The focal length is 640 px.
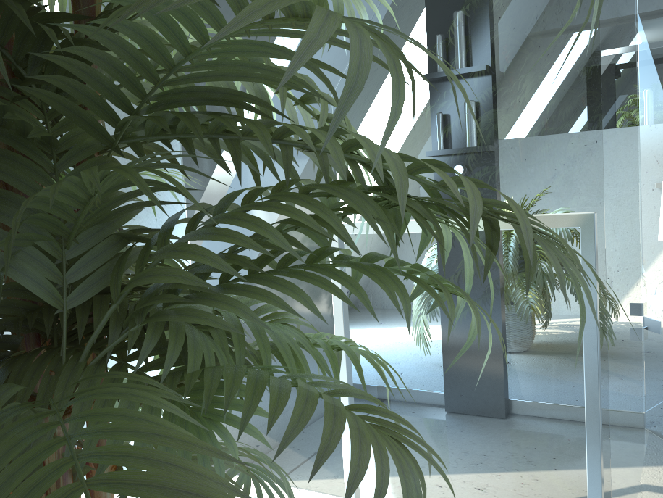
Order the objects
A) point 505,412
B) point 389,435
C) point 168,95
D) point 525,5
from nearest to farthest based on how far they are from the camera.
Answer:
point 389,435 → point 168,95 → point 525,5 → point 505,412

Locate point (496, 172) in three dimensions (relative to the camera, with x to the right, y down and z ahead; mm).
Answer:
(394, -183, 1541)

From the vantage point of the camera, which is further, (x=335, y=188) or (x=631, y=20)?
(x=631, y=20)

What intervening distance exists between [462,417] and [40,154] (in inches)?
53.6

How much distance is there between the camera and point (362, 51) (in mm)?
259

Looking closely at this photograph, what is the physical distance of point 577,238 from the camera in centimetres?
147

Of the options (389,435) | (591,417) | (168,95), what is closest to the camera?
(389,435)

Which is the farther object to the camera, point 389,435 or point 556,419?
point 556,419

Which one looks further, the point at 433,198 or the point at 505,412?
the point at 505,412

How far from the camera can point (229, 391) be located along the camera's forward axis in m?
0.46

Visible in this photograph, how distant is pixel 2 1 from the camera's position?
47 centimetres

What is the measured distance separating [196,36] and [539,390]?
4.47 ft

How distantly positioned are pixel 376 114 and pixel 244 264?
1.25m

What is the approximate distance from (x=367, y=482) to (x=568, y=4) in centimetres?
132

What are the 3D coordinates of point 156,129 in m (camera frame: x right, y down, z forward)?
(-0.15, -0.10, 0.55)

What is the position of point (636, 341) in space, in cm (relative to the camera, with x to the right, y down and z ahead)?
(111, 34, 236)

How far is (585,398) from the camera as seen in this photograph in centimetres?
137

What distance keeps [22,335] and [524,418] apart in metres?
1.29

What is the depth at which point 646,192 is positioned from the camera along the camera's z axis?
2.26m

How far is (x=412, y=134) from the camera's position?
163cm

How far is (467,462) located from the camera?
1656mm

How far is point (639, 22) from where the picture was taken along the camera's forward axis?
7.35 ft

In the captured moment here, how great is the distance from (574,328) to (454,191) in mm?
1167
